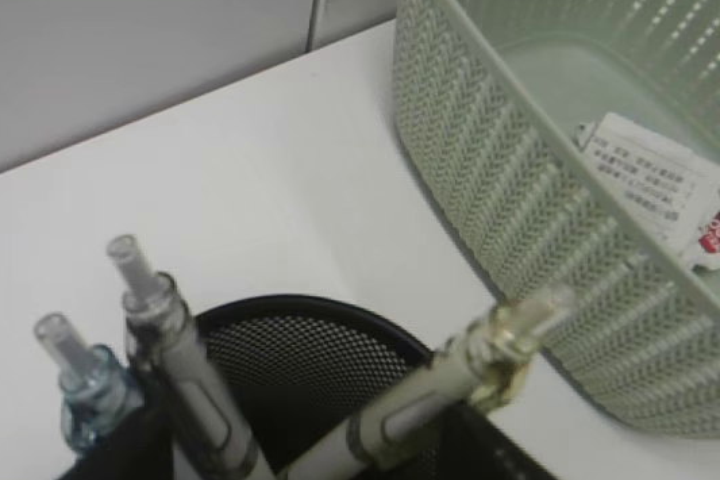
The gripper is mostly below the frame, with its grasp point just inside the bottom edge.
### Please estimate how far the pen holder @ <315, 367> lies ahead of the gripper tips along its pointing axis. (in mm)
43 mm ahead.

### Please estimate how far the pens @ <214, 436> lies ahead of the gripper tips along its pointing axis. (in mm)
18 mm ahead.

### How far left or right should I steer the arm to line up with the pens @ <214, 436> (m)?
Estimate: 0.018 m to the left.

